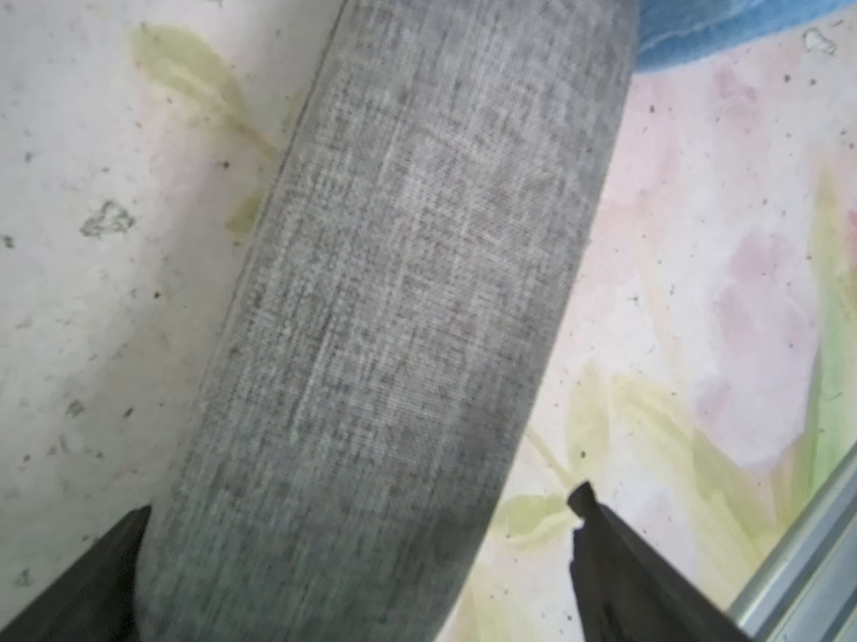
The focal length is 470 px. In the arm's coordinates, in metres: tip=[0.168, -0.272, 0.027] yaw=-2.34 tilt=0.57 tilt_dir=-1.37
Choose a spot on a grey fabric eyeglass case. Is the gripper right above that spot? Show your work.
Grey fabric eyeglass case: pixel (314, 537)
Spot straight below the gripper: (369, 537)
Error right in the image ≈ -0.015 m
Error up in the image ≈ 0.011 m
Image right, in the arm's axes = (cos(yaw), sin(yaw)) = (cos(-2.34), sin(-2.34)) = (-0.696, -0.718)
Image up, in the arm's axes = (-sin(yaw), cos(yaw)) = (0.718, -0.696)
Move = error right * image right + error up * image up = -0.015 * (-0.696, -0.718) + 0.011 * (0.718, -0.696) = (0.018, 0.003) m
Target = tip + move = (0.168, -0.272) + (0.018, 0.003) = (0.186, -0.269) m
Length of the move = sqrt(0.018^2 + 0.003^2) = 0.018 m
Lined up (within 0.02 m)? 0.018 < 0.02, so yes
